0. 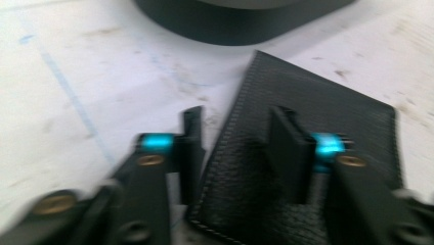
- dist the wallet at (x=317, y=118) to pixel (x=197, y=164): 3.3in.
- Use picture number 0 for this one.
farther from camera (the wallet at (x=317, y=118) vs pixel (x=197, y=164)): The wallet at (x=317, y=118).
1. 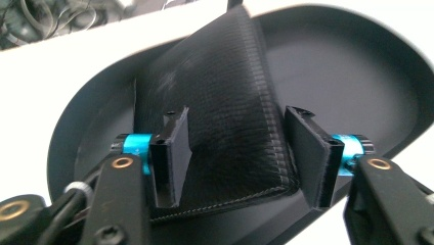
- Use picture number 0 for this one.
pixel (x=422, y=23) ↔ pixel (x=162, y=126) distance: 12.6in.
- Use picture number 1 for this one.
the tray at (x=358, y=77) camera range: 8.3in.
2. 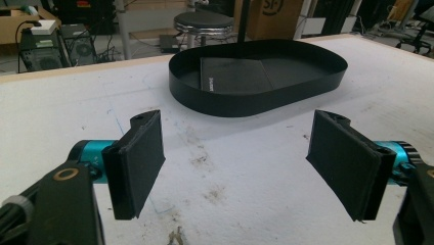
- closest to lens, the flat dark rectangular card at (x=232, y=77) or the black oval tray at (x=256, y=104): The black oval tray.
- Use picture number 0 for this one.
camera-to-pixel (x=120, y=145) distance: 4.4in.
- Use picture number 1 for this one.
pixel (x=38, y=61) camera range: 7.6in.
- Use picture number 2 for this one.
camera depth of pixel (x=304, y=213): 6.6in.
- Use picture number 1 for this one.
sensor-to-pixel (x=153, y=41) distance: 8.7in.
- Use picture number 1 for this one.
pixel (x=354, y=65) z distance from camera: 8.6in.
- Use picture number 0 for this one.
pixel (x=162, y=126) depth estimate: 4.8in.
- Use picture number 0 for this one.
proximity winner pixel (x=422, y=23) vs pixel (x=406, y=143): Pixel (x=406, y=143).
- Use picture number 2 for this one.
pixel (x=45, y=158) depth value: 7.5in.
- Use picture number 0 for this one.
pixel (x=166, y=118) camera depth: 4.9in.
